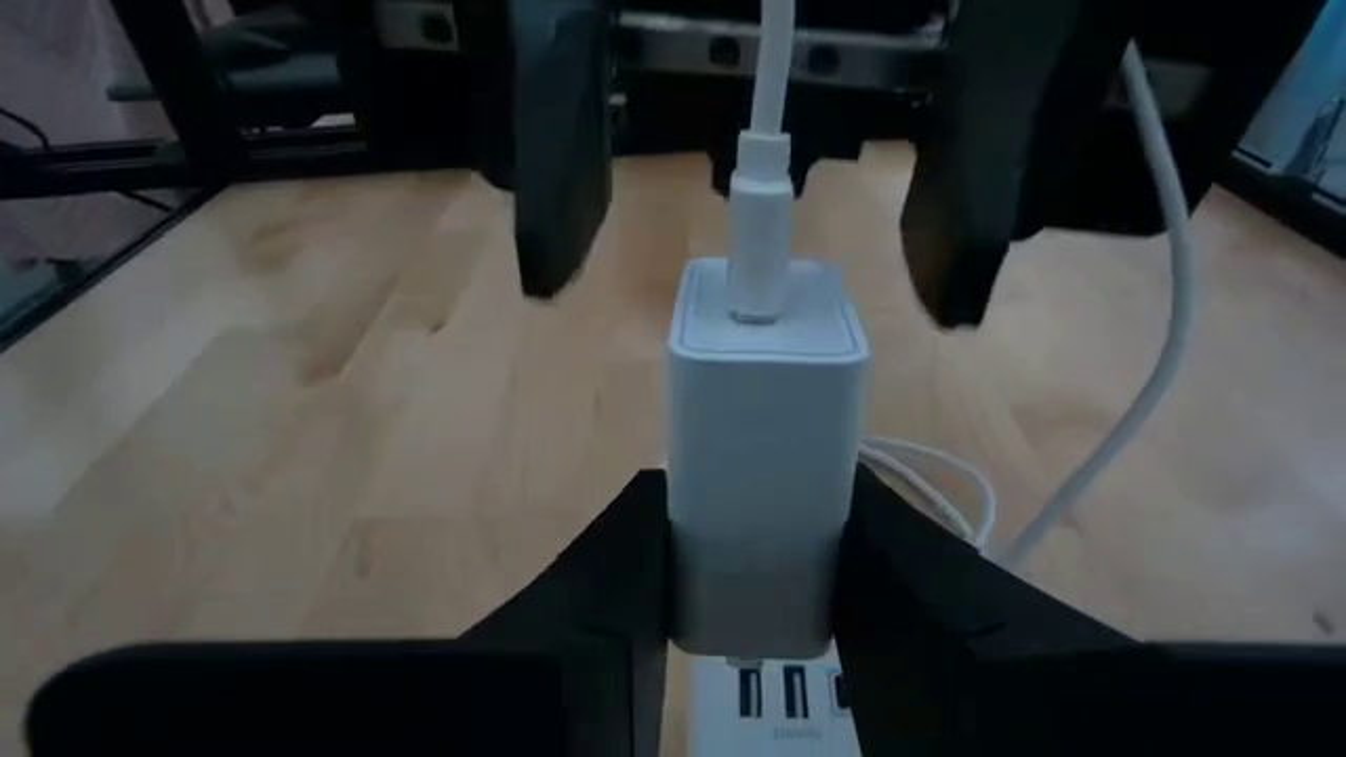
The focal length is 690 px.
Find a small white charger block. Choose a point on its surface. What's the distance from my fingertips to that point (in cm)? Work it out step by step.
Where the fingertips would meet: pixel (748, 499), depth ≈ 10.9 cm
Small white charger block: pixel (764, 377), depth ≈ 7.6 cm
Ahead = object depth - fingertip depth = 7.6 - 10.9 = -3.3 cm
Right of the fingertips ≈ -0.1 cm
Down from the fingertips ≈ -1.9 cm
Total distance = √(ahead² + right² + down²) = √((-3.3)² + (-0.1)² + (-1.9)²) = 3.8 cm
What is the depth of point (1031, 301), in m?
0.338
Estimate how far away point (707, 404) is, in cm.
7.8
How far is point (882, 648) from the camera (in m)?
0.076
